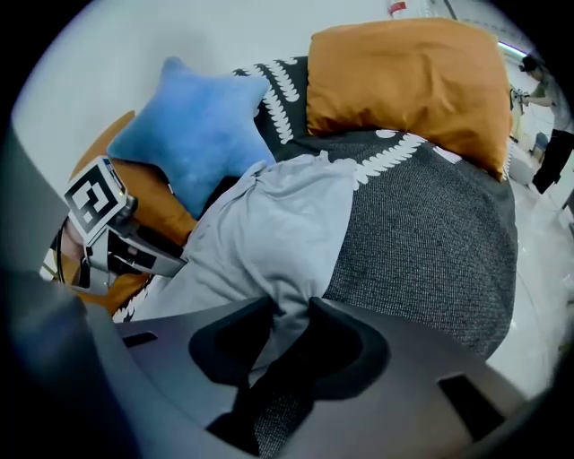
What's the distance between the surface at (204, 240) and the surface at (317, 124)? Roughly is fine. around 0.40 m
depth of the surface at (319, 230)
Roughly is fine. around 0.13 m
What's the depth of the surface at (337, 219) in this frame? Roughly is fine. around 0.14 m
Range to the surface at (317, 116)? Roughly is fine. around 0.31 m
